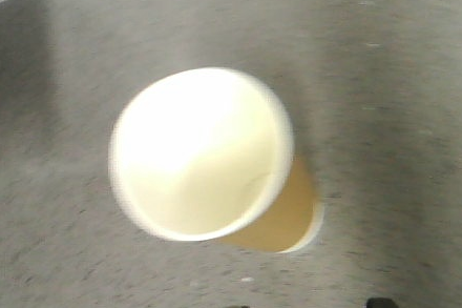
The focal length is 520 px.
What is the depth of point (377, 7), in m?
0.39
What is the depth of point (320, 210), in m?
0.36
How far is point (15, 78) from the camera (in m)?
0.47
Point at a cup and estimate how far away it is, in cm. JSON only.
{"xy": [205, 165], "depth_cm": 26.9}
